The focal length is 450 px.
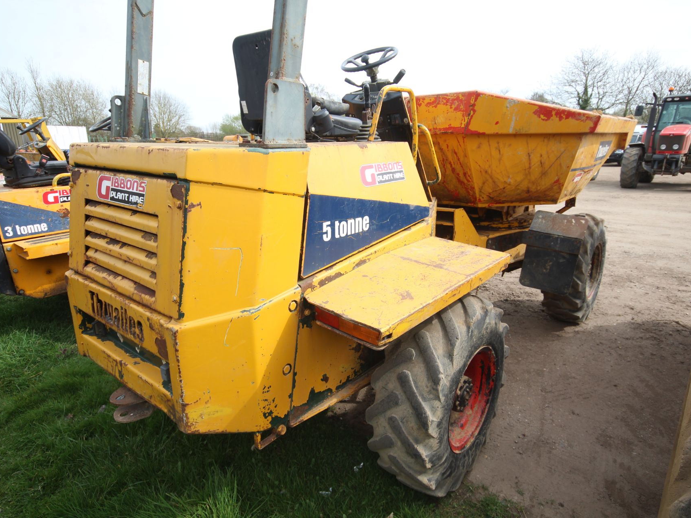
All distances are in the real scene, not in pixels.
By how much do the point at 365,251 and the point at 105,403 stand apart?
7.62 feet

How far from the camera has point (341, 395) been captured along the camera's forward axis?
2.29m

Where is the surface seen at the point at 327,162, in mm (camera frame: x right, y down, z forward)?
(-83, -439, 2066)

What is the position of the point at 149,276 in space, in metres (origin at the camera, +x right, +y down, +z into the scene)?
(-0.80, 0.07, 1.85)

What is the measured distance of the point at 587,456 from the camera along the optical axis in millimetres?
2721

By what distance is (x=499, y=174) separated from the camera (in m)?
3.66

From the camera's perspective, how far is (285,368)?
1949 millimetres

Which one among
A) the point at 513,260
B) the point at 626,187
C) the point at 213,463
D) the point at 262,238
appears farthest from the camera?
the point at 626,187

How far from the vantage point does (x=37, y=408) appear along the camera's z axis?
10.7ft

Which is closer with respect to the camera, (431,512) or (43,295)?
(431,512)

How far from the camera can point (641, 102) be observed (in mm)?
32810

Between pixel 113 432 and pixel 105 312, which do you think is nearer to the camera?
pixel 105 312

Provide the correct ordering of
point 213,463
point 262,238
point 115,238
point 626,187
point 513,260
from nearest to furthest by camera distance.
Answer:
point 262,238 < point 115,238 < point 213,463 < point 513,260 < point 626,187

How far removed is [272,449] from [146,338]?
4.02 ft

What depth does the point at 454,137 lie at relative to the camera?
3.49 m

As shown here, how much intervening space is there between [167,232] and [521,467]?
2.35m

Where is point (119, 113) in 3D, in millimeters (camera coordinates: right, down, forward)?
(-1344, -867, 2701)

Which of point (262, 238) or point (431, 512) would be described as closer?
point (262, 238)

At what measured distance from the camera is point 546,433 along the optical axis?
2.93 meters

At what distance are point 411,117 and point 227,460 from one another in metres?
2.37

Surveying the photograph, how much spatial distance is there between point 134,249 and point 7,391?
259 cm

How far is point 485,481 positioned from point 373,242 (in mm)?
1503

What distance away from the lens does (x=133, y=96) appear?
2643 mm
